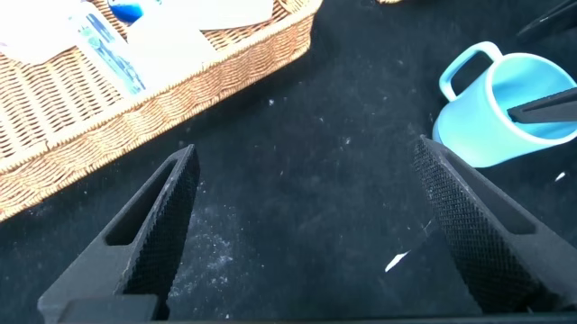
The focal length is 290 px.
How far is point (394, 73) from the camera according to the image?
1.096ft

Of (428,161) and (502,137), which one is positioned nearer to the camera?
(428,161)

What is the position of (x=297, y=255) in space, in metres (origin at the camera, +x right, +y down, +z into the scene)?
(0.013, 0.086, 0.266)

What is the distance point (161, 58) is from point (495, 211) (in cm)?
28.6

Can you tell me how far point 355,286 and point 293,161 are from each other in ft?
0.425

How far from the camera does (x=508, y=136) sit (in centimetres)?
22.5

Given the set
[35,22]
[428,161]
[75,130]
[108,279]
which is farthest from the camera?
[35,22]

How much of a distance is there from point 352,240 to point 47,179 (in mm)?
276

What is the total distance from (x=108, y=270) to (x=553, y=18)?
53.8cm

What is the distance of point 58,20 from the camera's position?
275 millimetres

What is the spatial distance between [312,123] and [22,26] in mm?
290

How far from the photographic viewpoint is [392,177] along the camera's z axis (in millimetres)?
296

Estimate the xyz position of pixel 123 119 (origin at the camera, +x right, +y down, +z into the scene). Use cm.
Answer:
(-13.3, -3.5, 24.1)

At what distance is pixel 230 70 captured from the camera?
277 millimetres

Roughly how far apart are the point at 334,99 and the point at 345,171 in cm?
8.2

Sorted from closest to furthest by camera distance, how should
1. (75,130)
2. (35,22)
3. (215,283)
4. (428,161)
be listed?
1. (428,161)
2. (75,130)
3. (215,283)
4. (35,22)

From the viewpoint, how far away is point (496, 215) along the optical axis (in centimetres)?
8.2

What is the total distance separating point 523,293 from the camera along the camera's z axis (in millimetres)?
67

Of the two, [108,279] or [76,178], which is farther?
[76,178]

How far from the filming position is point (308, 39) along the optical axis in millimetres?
324

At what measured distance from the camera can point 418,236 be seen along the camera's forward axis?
0.280 metres

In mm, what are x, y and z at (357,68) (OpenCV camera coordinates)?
(85, -105, 332)

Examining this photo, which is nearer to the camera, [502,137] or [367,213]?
[502,137]
